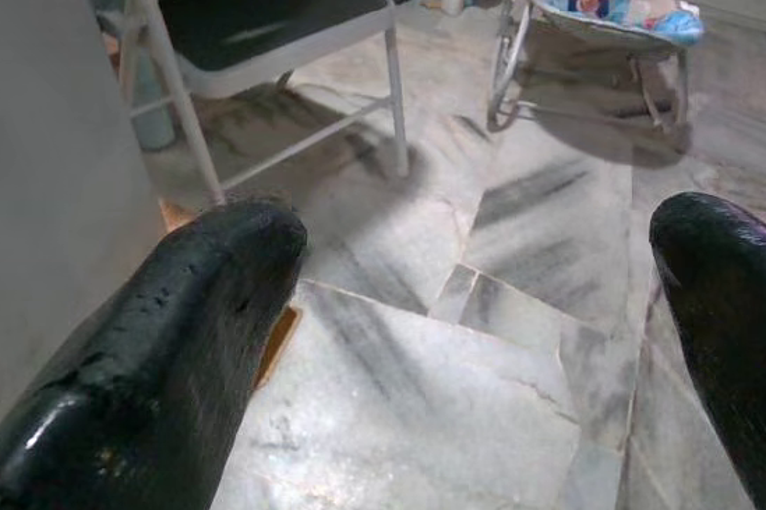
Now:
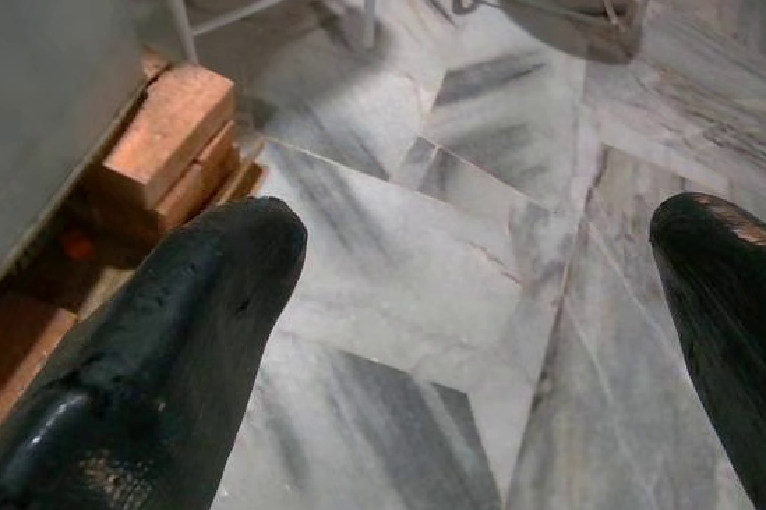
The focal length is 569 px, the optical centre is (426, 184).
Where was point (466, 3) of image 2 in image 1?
[501, 119]
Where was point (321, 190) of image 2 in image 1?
[357, 331]
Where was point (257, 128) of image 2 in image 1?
hidden
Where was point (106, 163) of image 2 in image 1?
hidden
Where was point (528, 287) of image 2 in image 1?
[587, 429]
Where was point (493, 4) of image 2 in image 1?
[529, 117]
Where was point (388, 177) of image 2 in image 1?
[426, 312]
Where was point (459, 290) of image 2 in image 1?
[509, 437]
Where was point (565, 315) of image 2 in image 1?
[635, 461]
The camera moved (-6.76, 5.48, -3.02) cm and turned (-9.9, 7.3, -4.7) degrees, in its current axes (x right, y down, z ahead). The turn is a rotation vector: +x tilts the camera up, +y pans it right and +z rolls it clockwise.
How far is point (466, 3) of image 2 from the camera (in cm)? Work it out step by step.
Match in image 1: (501, 119)
Lens distortion: small
With the camera's turn undone = (501, 119) rotated by (9.9, -7.3, 4.7) degrees = (439, 21)
Disparity in x = 439 - 466 = -27 px
Pixels from centre = 439 - 426 = 13 px
Depth = (focal length * move right - pixels from centre * move ahead) / disparity = (569 * (-6.76) - 13 * (-3.02)) / (-27) = (-3846.44 - (-39.26)) / (-27) = -3807.18 / (-27) = 141.0 cm
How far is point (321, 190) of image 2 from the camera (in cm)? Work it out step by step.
Match in image 1: (357, 331)
Lens distortion: small
With the camera's turn undone = (357, 331) rotated by (9.9, -7.3, 4.7) degrees = (277, 223)
Disparity in x = 277 - 321 = -44 px
Pixels from centre = 277 - 426 = -149 px
Depth = (focal length * move right - pixels from centre * move ahead) / disparity = (569 * (-6.76) - (-149) * (-3.02)) / (-44) = (-3846.44 - 449.98) / (-44) = -4296.42 / (-44) = 97.6 cm
